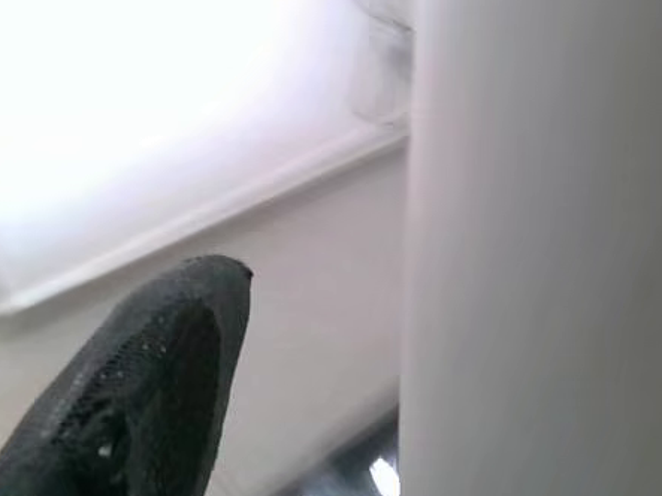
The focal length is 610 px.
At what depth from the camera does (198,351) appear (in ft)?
0.268

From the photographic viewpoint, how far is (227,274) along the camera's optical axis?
9.2cm

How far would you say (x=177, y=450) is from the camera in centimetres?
7.5

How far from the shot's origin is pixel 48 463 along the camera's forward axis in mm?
63

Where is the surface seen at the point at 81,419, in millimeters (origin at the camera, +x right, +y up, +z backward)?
(-26, -18, -66)

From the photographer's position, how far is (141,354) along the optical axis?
0.073 metres

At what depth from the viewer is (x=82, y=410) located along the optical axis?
66 millimetres

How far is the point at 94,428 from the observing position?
0.066 metres

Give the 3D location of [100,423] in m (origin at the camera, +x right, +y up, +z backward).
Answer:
(-0.024, -0.018, -0.066)

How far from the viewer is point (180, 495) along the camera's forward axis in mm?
74

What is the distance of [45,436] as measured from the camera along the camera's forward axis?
0.212ft
